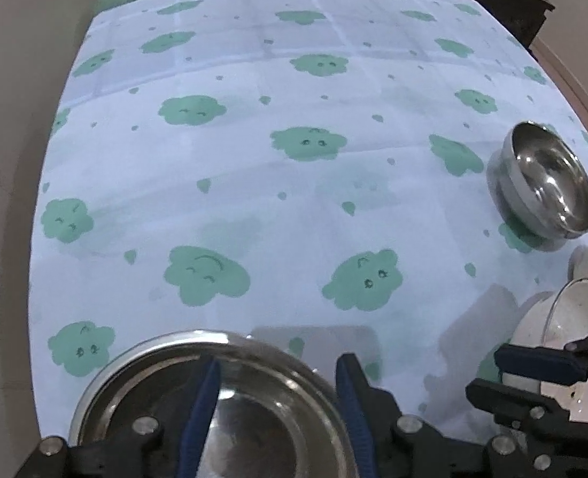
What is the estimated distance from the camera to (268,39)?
36.4 centimetres

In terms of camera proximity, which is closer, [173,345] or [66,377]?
[173,345]

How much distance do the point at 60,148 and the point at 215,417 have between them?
0.320 meters

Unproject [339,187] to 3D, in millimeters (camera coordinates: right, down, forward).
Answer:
(39, -45, 279)

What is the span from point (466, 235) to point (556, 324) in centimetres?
11.8

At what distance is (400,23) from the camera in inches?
16.26

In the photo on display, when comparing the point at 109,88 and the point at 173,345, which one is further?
the point at 109,88

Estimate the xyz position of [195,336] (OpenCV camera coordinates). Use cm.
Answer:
(-5.3, 5.1, 16.3)

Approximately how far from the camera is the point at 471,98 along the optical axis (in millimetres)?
352

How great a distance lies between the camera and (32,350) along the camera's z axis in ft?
0.675

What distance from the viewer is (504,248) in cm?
27.1

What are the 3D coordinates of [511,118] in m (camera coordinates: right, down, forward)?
(0.289, -0.170, 0.347)

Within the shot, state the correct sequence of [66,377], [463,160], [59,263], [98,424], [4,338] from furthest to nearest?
[4,338] → [463,160] → [59,263] → [66,377] → [98,424]

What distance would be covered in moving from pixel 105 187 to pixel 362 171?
23.7 cm

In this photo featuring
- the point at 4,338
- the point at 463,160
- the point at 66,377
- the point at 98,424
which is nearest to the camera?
the point at 98,424

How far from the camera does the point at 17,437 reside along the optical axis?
319mm

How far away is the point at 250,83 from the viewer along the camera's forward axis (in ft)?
1.070

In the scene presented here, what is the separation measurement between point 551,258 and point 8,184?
0.902 meters

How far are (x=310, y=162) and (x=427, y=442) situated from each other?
0.824 feet

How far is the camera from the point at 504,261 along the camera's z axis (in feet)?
0.872

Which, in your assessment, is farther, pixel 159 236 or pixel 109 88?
pixel 109 88

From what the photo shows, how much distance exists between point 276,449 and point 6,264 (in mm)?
601

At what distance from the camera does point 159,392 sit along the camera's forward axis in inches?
6.90
